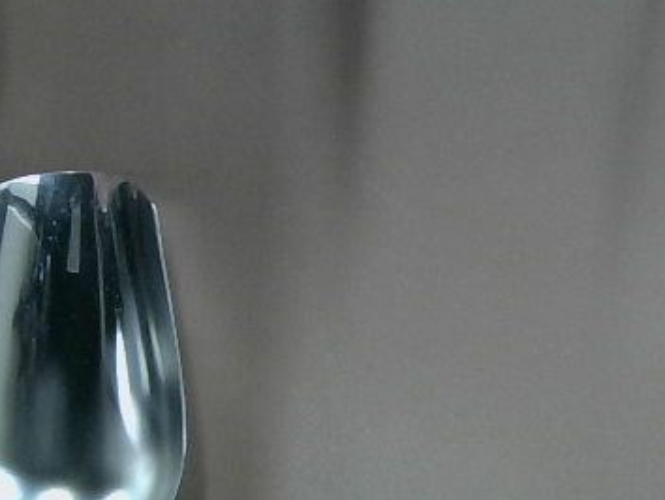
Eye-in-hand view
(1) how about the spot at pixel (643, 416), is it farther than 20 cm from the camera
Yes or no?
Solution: yes
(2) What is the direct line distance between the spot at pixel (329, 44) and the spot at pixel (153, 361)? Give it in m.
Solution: ~0.135 m
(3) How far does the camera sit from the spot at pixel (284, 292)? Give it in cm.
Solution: 33.5 cm or so.
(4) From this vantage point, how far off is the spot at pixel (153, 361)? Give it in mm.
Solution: Around 320 mm.
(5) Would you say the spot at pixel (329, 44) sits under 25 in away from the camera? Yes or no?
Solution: yes
